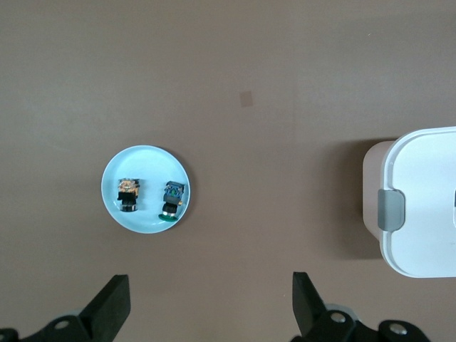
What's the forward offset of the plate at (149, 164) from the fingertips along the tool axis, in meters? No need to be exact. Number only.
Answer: 0.41
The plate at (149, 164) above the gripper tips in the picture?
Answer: yes
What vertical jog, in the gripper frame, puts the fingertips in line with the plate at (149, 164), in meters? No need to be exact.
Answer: up 0.05
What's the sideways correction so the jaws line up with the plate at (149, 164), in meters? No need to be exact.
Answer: left 0.16
